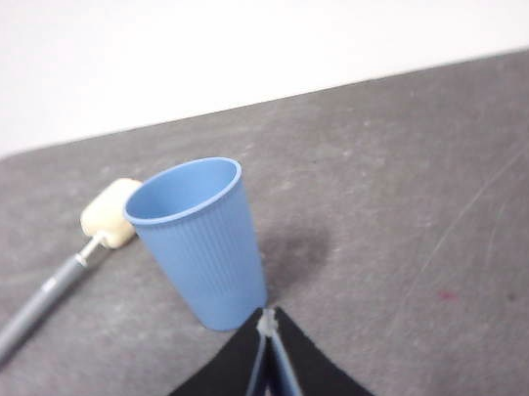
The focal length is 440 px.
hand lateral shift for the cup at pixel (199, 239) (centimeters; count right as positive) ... -4
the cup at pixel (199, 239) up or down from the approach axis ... down
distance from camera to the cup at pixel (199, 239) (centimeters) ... 27
